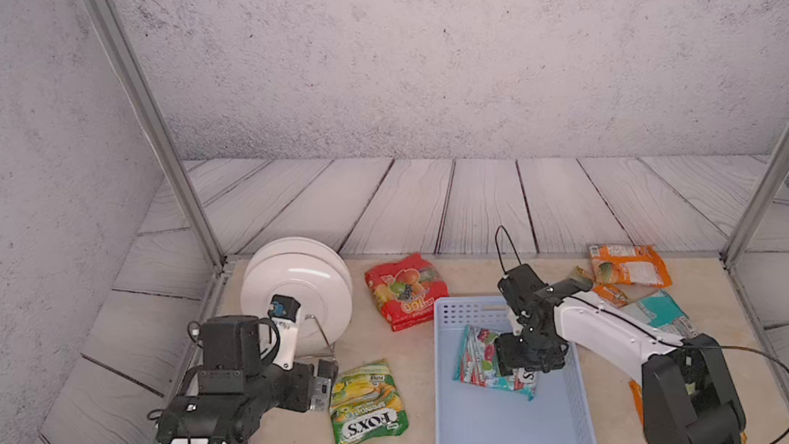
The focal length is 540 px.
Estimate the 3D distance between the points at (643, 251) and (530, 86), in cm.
48.0
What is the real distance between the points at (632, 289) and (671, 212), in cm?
19.2
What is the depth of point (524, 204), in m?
1.16
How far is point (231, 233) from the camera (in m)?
1.23
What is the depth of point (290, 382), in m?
0.70
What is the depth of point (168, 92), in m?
0.97
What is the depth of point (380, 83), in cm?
96.2
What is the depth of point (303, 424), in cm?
96.8
